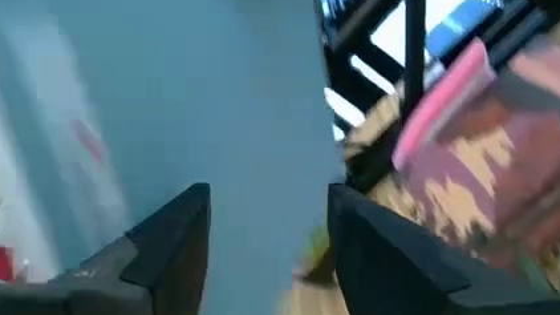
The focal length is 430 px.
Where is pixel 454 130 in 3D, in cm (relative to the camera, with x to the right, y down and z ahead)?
(19.4, -3.1, 50.7)

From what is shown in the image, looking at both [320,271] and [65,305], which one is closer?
[65,305]

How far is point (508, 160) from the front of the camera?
1.382ft

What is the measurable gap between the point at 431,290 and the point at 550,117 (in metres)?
0.411

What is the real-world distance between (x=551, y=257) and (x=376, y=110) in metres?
0.443

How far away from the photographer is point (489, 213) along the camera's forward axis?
40.4 cm

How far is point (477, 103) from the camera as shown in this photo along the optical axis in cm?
50.3

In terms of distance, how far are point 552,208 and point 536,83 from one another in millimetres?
142

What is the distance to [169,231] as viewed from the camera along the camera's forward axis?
75mm

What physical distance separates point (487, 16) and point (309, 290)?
0.463m

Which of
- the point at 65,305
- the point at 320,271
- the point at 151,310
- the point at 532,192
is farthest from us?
the point at 320,271

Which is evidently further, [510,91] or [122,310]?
[510,91]

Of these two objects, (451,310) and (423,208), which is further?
(423,208)

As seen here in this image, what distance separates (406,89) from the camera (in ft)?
1.875

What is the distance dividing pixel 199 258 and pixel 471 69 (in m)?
0.506

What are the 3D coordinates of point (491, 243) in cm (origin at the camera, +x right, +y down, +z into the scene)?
(17.6, 7.2, 38.7)

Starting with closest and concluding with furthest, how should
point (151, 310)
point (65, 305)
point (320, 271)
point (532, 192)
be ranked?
point (65, 305)
point (151, 310)
point (532, 192)
point (320, 271)

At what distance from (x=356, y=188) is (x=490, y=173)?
0.267 m

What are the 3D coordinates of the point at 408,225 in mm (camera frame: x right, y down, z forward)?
(24, 13, 85)

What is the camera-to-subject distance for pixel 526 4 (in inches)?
22.54

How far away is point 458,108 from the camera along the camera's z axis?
523mm

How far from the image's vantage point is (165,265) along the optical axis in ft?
0.209

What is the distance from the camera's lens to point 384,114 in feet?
2.453
